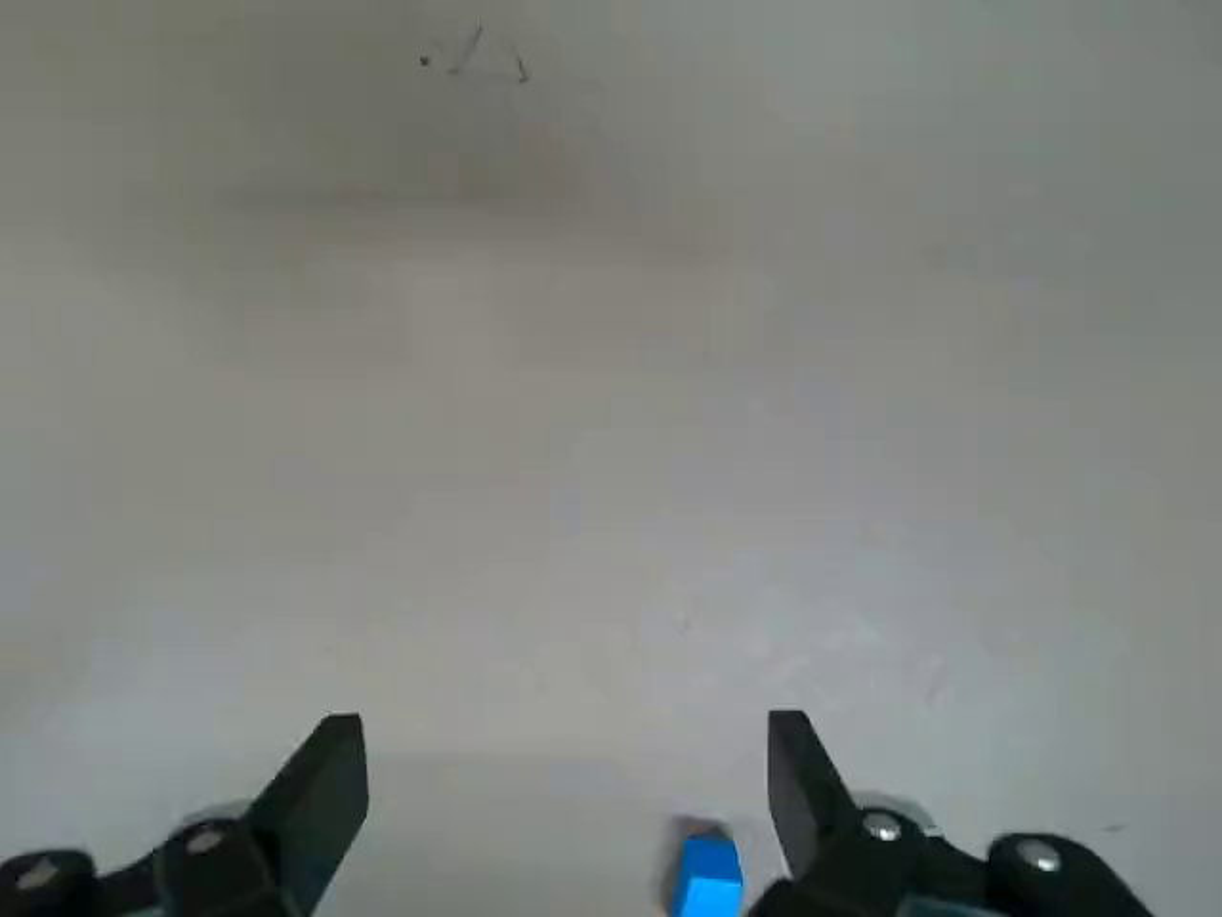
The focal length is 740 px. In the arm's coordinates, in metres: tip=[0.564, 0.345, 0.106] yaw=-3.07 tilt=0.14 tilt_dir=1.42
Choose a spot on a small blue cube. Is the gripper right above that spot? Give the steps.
Small blue cube: at (711, 874)
Spot straight below the gripper: (597, 553)
Error right in the image: about 0.040 m
Error up in the image: about -0.118 m
Image right, in the arm's axes = (cos(yaw), sin(yaw)) = (cos(-3.07), sin(-3.07)) = (-0.997, -0.072)
Image up, in the arm's axes = (-sin(yaw), cos(yaw)) = (0.072, -0.997)
Move = error right * image right + error up * image up = 0.040 * (-0.997, -0.072) + (-0.118) * (0.072, -0.997) = (-0.048, 0.115) m
Target = tip + move = (0.564, 0.345) + (-0.048, 0.115) = (0.516, 0.460) m
Distance to move = sqrt((-0.048)^2 + 0.115^2) = 0.125 m
Lined up (within 0.02 m)? 0.125 >= 0.02, so no
